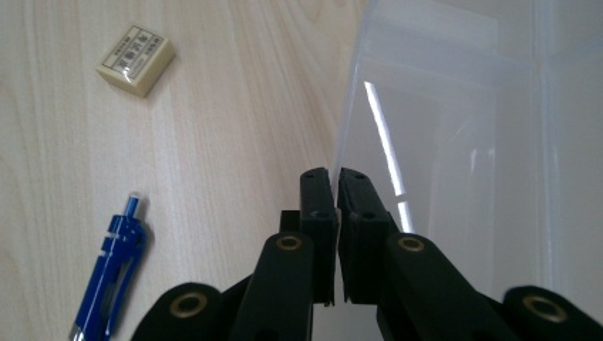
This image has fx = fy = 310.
farther object (the spot at pixel (x=125, y=71) | the spot at pixel (x=431, y=76)): The spot at pixel (x=125, y=71).
farther object (the spot at pixel (x=262, y=108) | the spot at pixel (x=138, y=208)): The spot at pixel (x=262, y=108).
farther object (the spot at pixel (x=144, y=24) | the spot at pixel (x=30, y=220)): The spot at pixel (x=144, y=24).
the spot at pixel (x=411, y=149) camera range: 107mm.
the spot at pixel (x=138, y=208) → the spot at pixel (x=144, y=24) length: 105mm.
